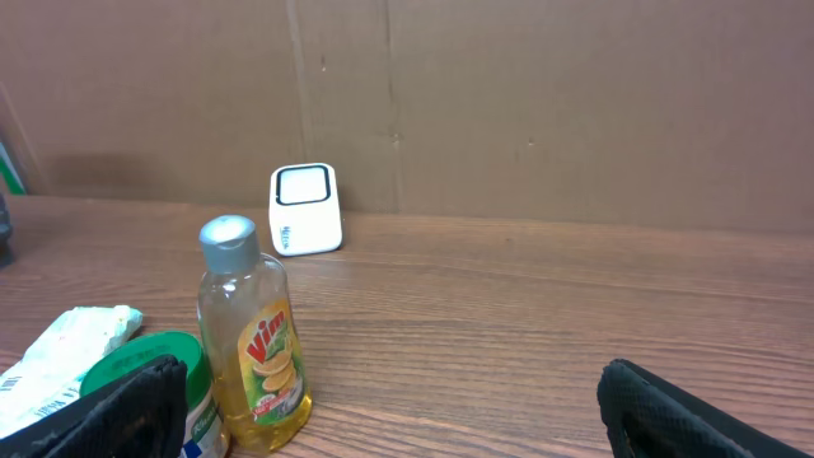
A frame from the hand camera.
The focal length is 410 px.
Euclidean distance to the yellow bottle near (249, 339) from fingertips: 182 millimetres
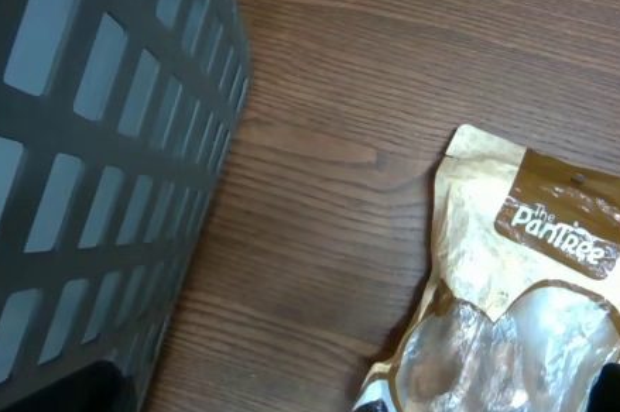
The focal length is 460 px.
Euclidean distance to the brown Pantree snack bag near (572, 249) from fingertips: 212 millimetres
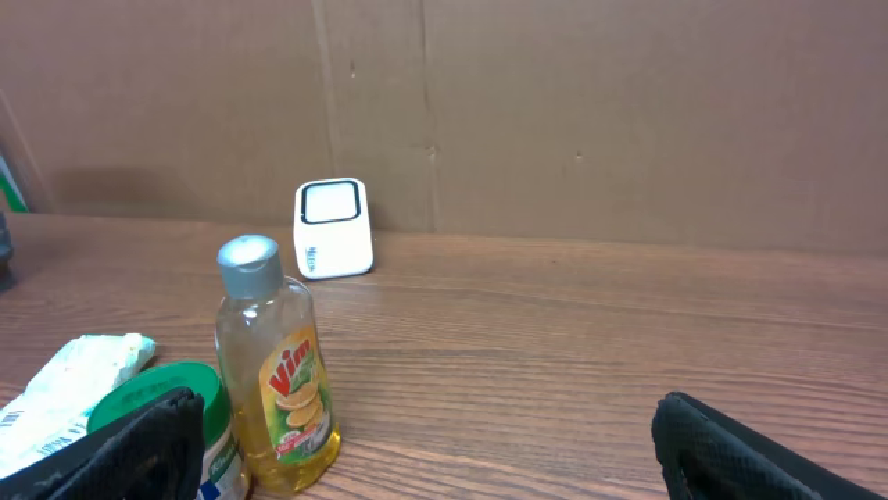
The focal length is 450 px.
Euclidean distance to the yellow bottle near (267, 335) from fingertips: 177 millimetres
